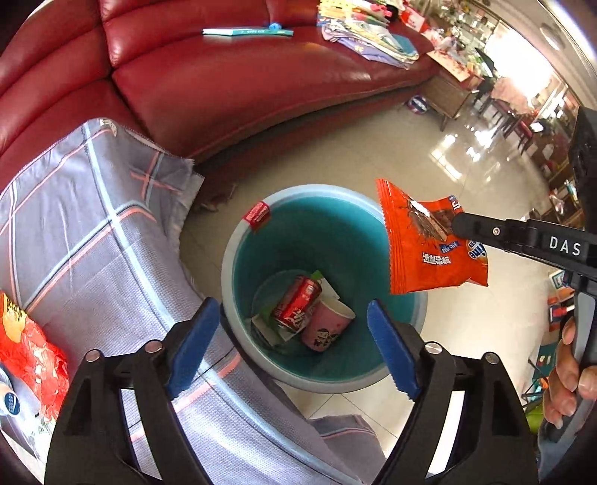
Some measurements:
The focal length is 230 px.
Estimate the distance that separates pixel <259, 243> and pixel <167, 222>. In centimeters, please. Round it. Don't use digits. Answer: Twenty centimetres
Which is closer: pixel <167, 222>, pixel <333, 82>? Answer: Pixel <167, 222>
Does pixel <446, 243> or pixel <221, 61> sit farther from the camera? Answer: Pixel <221, 61>
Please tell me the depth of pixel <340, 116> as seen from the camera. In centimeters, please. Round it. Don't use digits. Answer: Seventy-two centimetres
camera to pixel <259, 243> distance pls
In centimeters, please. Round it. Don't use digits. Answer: Thirty centimetres
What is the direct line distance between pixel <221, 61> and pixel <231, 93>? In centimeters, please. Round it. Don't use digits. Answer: Sixteen centimetres
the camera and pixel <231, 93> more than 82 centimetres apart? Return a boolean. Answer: False
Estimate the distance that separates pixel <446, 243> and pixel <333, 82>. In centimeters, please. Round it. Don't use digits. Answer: Sixty centimetres
